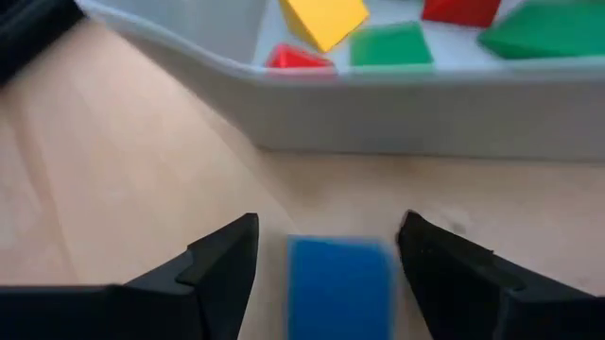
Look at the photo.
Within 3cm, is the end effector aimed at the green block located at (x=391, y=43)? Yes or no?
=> No
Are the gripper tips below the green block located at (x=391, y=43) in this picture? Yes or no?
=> Yes
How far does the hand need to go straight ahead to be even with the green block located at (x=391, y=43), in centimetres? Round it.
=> 5cm
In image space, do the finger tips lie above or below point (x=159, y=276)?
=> Above
